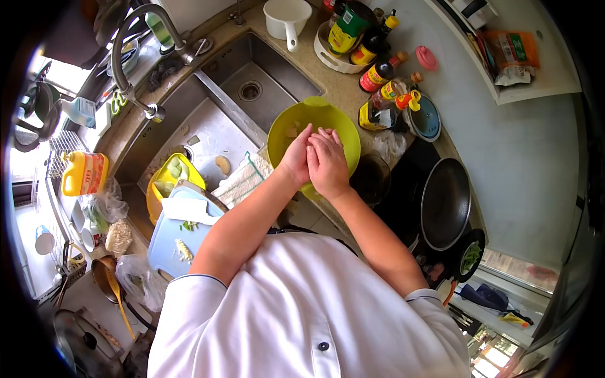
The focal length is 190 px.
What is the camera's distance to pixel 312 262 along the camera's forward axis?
1.027 feet

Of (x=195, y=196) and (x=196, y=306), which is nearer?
(x=196, y=306)

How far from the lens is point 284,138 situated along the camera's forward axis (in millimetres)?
520

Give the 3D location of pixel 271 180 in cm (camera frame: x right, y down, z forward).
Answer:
(-6.9, -1.1, 38.5)

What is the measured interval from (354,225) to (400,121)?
1.427ft

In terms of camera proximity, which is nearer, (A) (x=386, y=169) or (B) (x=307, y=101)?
(B) (x=307, y=101)

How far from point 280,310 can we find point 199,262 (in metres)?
0.165

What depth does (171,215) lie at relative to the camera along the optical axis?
48.0cm

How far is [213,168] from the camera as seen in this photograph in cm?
73.2

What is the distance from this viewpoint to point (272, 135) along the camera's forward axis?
0.462 m

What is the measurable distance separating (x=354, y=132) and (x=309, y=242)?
31.1cm

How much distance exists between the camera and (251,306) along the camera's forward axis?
203 mm

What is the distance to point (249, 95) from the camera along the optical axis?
792 millimetres

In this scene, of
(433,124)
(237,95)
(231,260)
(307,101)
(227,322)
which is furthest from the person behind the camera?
(237,95)

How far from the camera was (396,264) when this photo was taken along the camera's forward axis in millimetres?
329

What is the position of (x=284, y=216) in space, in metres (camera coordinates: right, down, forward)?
(-0.147, 0.200, 1.281)

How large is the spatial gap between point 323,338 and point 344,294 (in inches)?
3.58

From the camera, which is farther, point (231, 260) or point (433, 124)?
point (433, 124)

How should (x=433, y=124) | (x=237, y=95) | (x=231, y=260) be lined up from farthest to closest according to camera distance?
(x=237, y=95) > (x=433, y=124) > (x=231, y=260)

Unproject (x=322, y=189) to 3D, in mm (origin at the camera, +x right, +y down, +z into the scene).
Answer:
(33, 7, 394)

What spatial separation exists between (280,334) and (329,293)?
104 mm

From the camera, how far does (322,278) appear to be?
0.923 feet

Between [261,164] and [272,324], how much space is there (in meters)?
0.436
